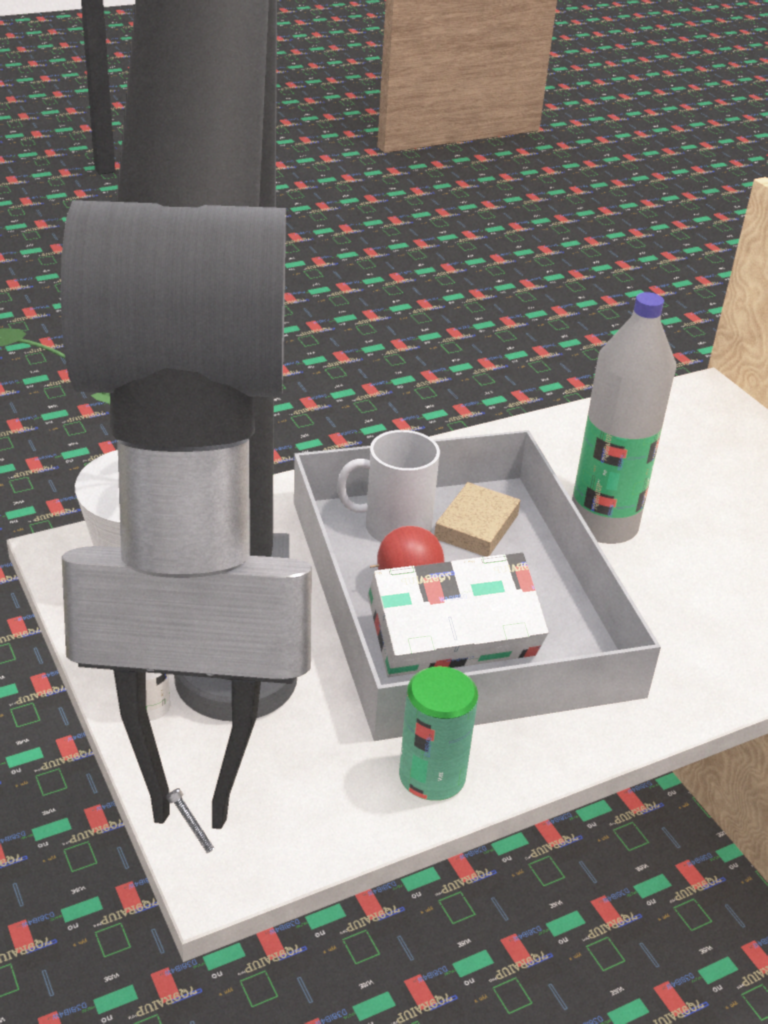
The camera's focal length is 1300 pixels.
Which of the mug at x=396, y=486 and the point at x=683, y=227 is the camera farther from?
a: the point at x=683, y=227 b: the mug at x=396, y=486
Answer: a
Estimate the camera's range to the point at x=509, y=521.
a: 5.2 feet b: 8.5 feet
Answer: a
Please determine whether the bolt at x=190, y=819 is closer to the camera than the box at x=477, y=519.
a: No b: Yes
Answer: b
Compare the depth of the point at x=109, y=891 and the bottle at x=624, y=424; which is closer to the camera?
a: the point at x=109, y=891 b: the bottle at x=624, y=424
Answer: b
